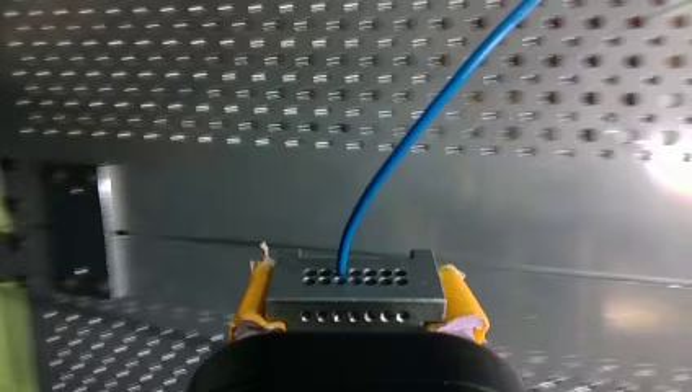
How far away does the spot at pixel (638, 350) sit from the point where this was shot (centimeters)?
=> 28.6 cm.
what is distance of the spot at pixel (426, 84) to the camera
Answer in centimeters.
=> 28.6 cm.
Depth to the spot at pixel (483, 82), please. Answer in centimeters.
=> 27.9 cm.
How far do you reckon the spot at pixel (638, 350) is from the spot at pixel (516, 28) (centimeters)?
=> 19.7 cm.
